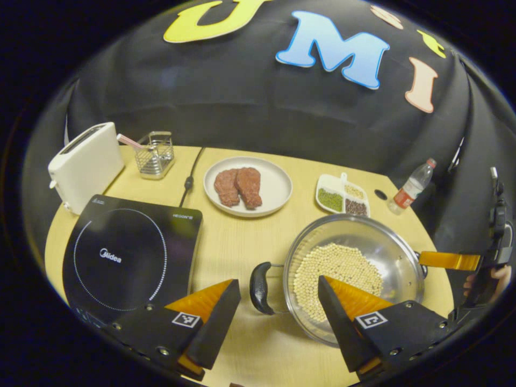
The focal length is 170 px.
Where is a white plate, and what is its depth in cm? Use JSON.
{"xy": [276, 183], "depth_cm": 44.8}
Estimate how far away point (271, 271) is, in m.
0.266
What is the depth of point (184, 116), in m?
0.446
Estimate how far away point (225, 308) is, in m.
0.101
